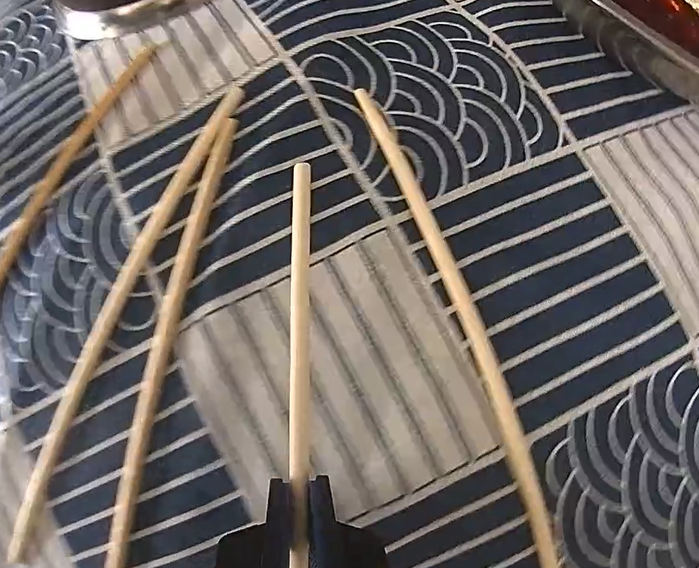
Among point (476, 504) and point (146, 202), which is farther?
point (146, 202)

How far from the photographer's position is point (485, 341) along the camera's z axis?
131 mm

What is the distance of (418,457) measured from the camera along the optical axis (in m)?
0.124

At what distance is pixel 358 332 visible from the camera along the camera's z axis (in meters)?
0.134

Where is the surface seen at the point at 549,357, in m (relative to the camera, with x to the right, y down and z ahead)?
(0.059, 0.019, 0.129)

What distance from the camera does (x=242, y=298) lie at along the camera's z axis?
0.455ft

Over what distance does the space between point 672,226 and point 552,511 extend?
103 mm

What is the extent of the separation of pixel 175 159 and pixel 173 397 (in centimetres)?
8.1

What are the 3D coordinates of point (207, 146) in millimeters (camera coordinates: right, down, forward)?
(-46, -48, 151)

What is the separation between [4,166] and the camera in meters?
0.162

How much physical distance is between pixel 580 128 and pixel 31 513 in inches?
9.24

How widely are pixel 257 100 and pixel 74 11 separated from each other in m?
0.116

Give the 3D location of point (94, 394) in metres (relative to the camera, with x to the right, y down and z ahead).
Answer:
(-0.081, 0.033, 0.134)

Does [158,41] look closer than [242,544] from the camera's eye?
No

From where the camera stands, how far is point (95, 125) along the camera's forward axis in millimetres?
161

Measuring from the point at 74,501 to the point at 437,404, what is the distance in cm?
12.1

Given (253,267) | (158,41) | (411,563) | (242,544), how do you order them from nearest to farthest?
(242,544)
(411,563)
(253,267)
(158,41)

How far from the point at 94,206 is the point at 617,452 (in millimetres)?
190

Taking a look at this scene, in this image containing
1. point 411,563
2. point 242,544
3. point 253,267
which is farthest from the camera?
point 253,267

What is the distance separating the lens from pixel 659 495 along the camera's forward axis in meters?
0.116

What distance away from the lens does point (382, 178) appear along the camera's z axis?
0.145 meters

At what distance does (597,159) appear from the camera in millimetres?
144

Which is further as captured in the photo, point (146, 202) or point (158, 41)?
point (158, 41)
